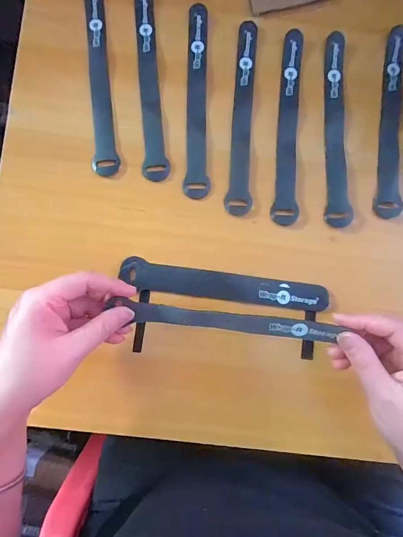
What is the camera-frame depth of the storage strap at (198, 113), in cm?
33.1
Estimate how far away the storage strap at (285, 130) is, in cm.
33.0
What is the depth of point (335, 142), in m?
0.330
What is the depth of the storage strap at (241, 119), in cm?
33.0
